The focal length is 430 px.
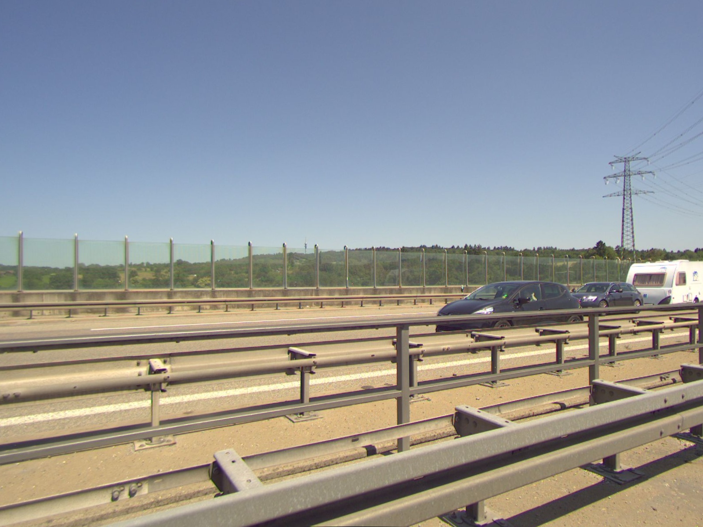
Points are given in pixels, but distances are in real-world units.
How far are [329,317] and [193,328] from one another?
5.42 metres

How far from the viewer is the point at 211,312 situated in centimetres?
2071

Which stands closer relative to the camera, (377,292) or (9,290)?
(9,290)

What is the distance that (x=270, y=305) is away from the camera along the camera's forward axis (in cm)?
2345

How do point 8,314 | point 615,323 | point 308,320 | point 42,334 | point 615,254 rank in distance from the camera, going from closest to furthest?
point 615,323
point 42,334
point 308,320
point 8,314
point 615,254

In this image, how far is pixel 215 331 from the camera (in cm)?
1256

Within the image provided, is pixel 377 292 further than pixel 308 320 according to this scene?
Yes

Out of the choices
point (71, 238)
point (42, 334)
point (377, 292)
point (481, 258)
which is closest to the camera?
point (42, 334)

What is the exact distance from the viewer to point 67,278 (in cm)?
1958

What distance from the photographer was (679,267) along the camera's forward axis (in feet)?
74.3

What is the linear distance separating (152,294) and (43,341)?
10536 millimetres

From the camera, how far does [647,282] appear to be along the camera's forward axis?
23.6m

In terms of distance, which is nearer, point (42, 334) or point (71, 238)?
point (42, 334)

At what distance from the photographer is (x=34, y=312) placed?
734 inches

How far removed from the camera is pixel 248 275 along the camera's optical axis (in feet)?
77.9

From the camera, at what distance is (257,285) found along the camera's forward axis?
23797mm

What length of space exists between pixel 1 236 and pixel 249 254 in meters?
10.6

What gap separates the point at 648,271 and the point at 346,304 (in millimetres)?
16987

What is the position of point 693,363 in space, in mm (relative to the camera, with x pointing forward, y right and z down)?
(6440, 5156, 1443)

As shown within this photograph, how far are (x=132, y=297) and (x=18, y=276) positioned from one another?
4.56 meters

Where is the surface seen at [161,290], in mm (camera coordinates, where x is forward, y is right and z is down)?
(21272, -9267, 1245)

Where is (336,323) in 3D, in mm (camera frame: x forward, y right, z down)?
(14764, -510, 1966)

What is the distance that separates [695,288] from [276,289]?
22.5 m
